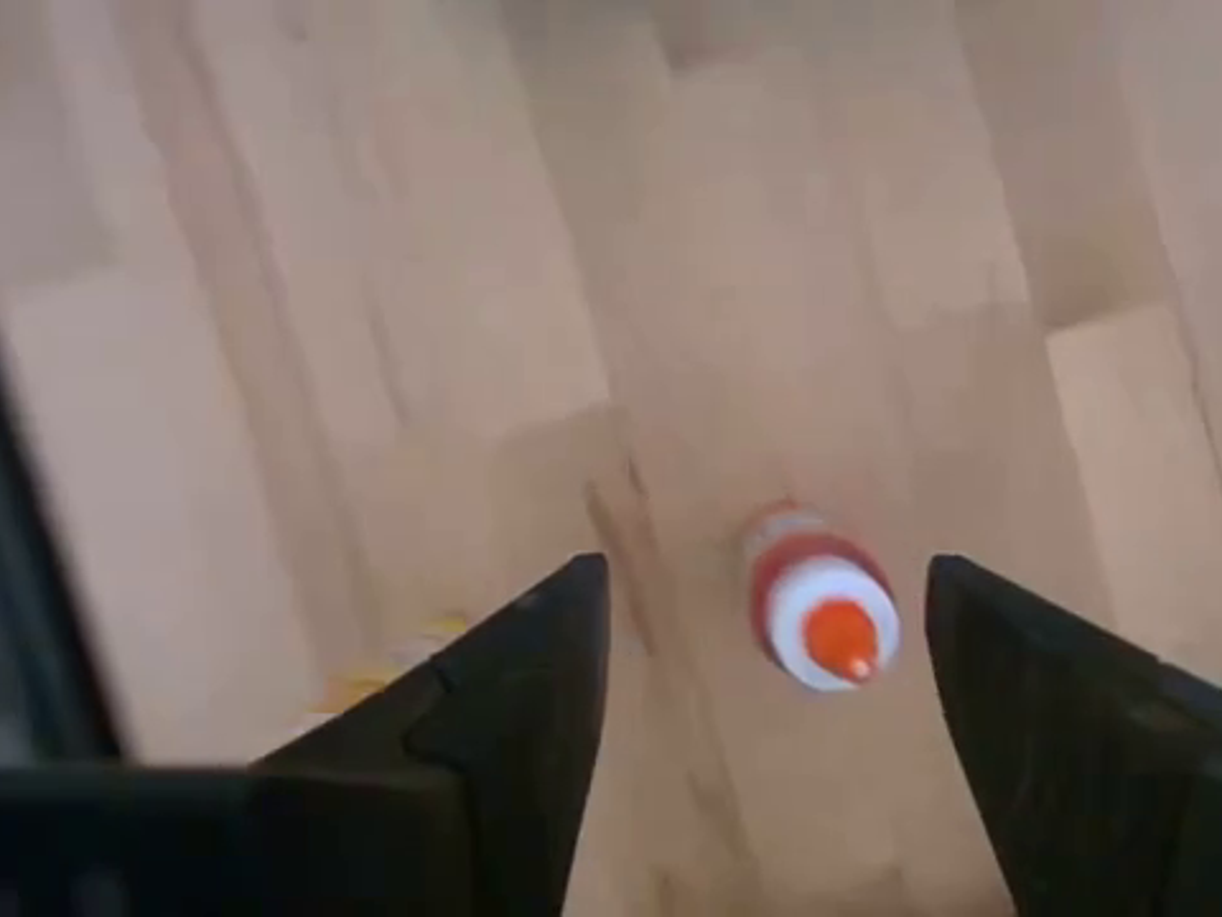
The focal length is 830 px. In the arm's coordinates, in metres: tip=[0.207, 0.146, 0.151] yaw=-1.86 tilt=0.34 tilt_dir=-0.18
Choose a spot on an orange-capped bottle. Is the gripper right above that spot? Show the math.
Orange-capped bottle: at (821, 589)
Spot straight below the gripper: (760, 503)
Gap right in the image ≈ 0.012 m
Gap up in the image ≈ -0.011 m
Image right, in the arm's axes = (cos(yaw), sin(yaw)) = (cos(-1.86), sin(-1.86)) = (-0.285, -0.958)
Image up, in the arm's axes = (-sin(yaw), cos(yaw)) = (0.958, -0.285)
Move = gap right × image right + gap up × image up = 0.012 × (-0.285, -0.958) + (-0.011) × (0.958, -0.285) = (-0.014, -0.008) m
Goal = tip + move = (0.207, 0.146) + (-0.014, -0.008) = (0.193, 0.138) m
Length of the move = √((-0.014)² + (-0.008)²) = 0.016 m
Lined up (within 0.02 m)? 0.016 < 0.02, so yes
